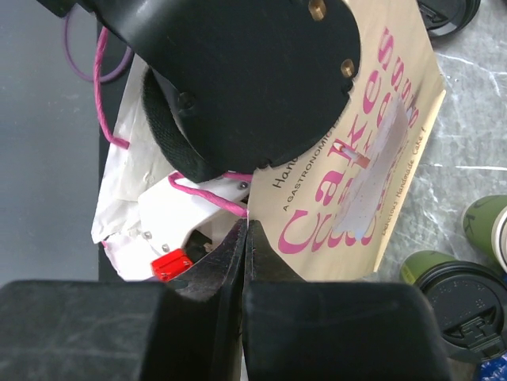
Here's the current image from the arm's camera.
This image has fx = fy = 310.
Input: Which way to the paper bag seen at (x=328, y=206) from the tool tip, left or right?
Output: right
